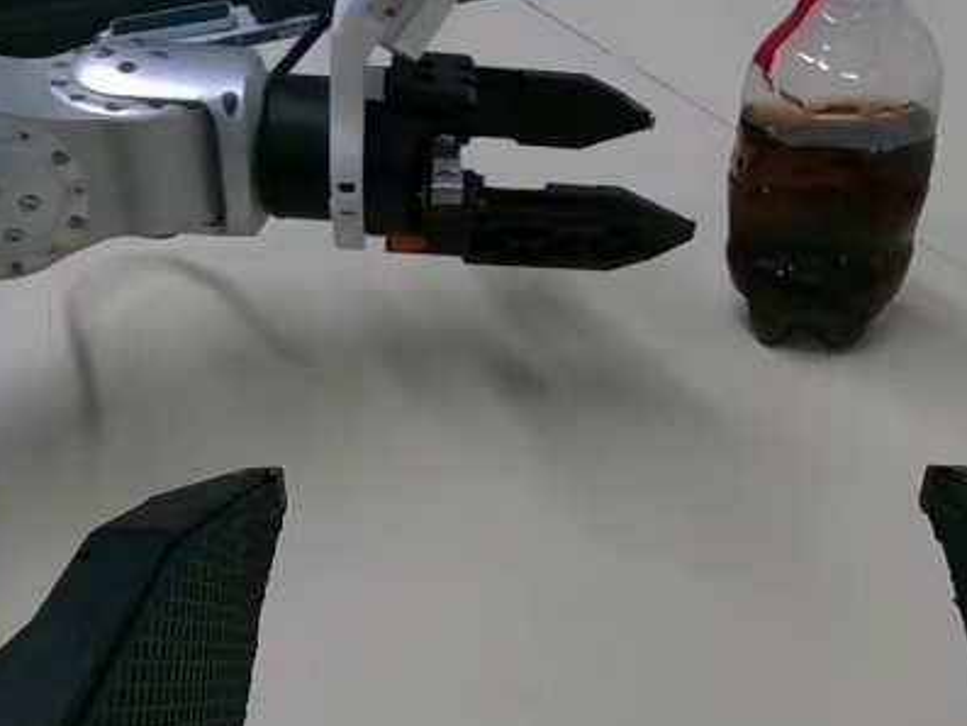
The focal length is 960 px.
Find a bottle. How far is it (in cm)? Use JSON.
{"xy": [841, 96], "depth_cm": 30.7}
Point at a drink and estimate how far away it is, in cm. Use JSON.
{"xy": [829, 181], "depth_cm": 31.8}
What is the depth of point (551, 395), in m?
0.36
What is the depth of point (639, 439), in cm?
33.8
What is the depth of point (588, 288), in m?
0.41
